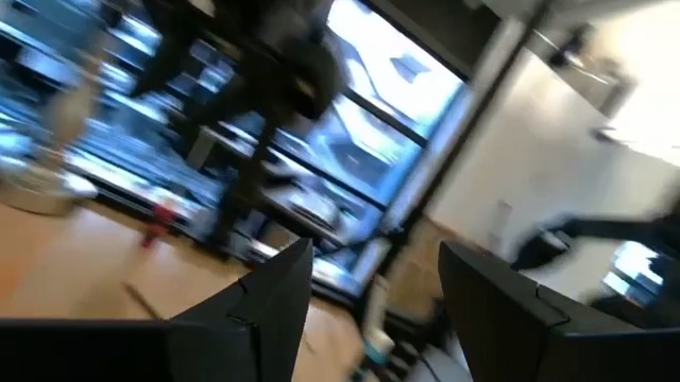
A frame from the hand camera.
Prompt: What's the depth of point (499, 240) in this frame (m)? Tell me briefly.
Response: The z-distance from the camera to point (499, 240) is 3.78 metres.

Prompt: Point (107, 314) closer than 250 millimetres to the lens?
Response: Nope.

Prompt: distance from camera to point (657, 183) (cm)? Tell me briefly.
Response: Point (657, 183) appears at a camera distance of 322 centimetres.

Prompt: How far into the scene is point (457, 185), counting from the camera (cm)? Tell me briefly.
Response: Measured from the camera, point (457, 185) is 356 centimetres away.

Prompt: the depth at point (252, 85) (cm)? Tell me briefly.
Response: In camera coordinates, point (252, 85) has a depth of 25 centimetres.

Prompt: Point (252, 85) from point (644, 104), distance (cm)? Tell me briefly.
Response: Measured in 3D, the distance from point (252, 85) to point (644, 104) is 384 centimetres.

